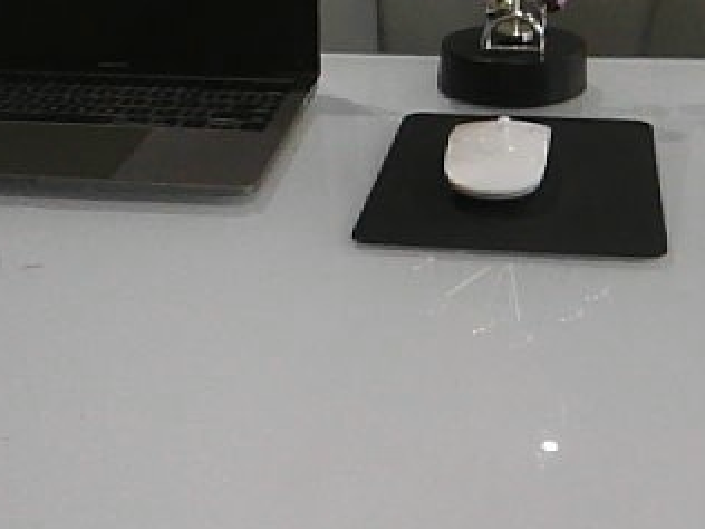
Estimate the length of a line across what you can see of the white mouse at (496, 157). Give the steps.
Actual size ≈ 5.6 cm
Edges: (445, 157), (545, 157)
Size in the image = 545 - 445 = 100 px
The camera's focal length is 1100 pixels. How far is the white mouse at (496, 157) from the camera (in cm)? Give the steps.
Distance from the camera = focal length * actual size / size in the image = 1100 * 5.6 / 100 = 61.6 cm
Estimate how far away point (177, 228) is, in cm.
59.5
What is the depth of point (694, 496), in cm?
39.5
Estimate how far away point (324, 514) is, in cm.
38.8
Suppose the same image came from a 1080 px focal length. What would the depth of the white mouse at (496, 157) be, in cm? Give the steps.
Distance from the camera = focal length * actual size / size in the image = 1080 * 5.6 / 100 = 60.5 cm
